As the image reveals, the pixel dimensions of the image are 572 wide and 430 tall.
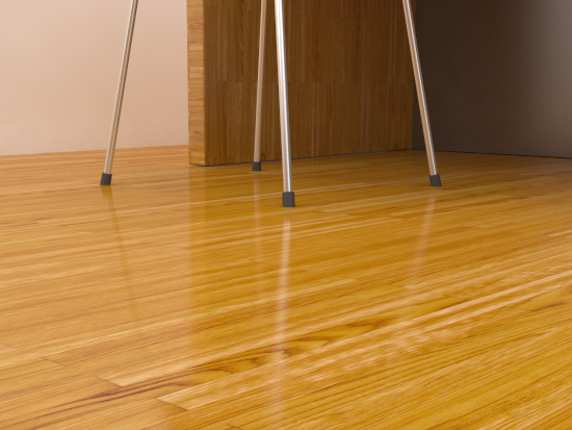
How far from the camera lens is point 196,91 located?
1.86 metres

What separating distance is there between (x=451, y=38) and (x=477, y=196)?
1004mm

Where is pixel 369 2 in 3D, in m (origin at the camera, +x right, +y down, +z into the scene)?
(0.20, -0.50, 2.21)

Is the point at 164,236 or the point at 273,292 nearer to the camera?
the point at 273,292

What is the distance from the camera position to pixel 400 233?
102 cm

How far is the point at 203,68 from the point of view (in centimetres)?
184

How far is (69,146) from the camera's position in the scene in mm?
2309

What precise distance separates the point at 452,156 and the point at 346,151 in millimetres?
246

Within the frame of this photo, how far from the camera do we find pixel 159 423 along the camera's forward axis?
0.44m

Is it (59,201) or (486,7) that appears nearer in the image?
(59,201)

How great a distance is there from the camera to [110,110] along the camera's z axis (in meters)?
2.40

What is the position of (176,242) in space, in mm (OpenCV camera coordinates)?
(-115, 28, 962)

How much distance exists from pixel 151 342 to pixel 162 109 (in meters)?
2.00

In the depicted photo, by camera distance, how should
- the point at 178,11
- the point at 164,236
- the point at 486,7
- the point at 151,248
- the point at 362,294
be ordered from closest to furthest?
the point at 362,294 < the point at 151,248 < the point at 164,236 < the point at 486,7 < the point at 178,11

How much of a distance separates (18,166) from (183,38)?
0.82 meters

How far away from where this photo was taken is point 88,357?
545 millimetres

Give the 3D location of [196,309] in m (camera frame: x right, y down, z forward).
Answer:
(-0.07, 0.07, 0.67)

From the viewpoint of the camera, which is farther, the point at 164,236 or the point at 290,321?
the point at 164,236

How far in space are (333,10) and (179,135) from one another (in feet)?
2.15

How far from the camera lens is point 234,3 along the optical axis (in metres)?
1.89

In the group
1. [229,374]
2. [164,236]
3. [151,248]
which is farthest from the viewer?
[164,236]

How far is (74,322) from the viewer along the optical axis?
2.06 ft

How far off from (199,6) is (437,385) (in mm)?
1448
